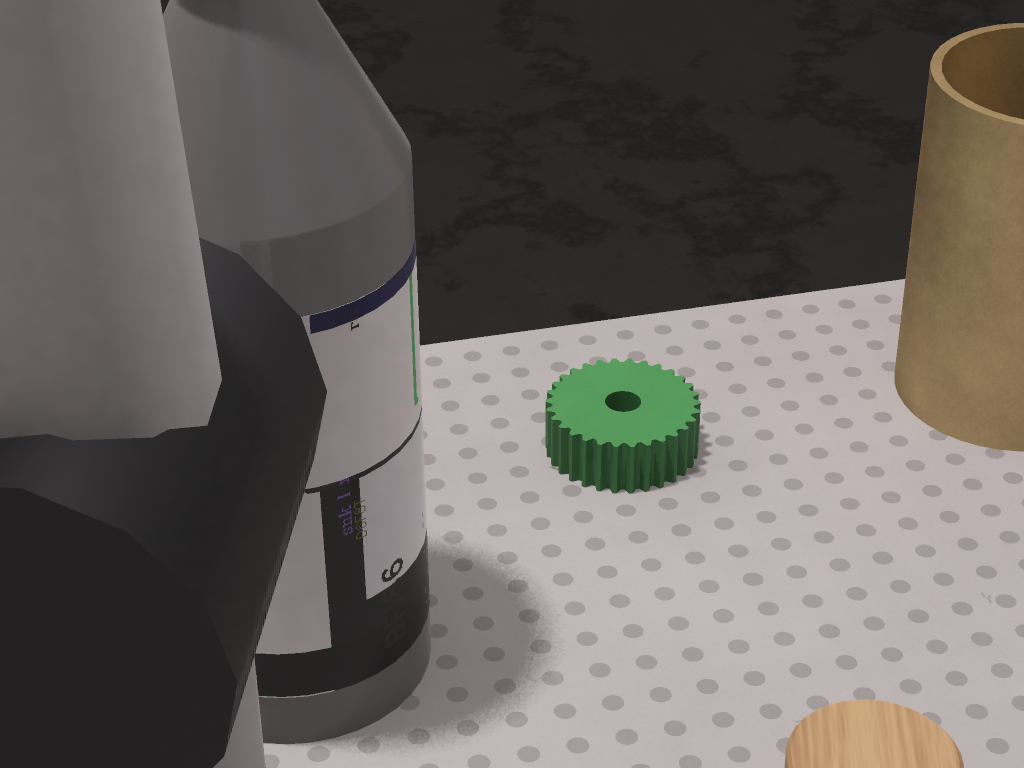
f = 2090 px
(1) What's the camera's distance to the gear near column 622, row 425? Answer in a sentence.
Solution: The gear near column 622, row 425 is at a depth of 0.578 meters.
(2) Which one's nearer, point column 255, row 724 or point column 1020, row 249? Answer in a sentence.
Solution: The nearer to the camera, of point column 255, row 724 and point column 1020, row 249, is point column 255, row 724.
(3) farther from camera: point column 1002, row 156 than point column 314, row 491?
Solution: Yes.
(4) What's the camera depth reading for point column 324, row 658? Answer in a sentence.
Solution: Along the camera's viewing axis, point column 324, row 658 is 0.485 meters out.
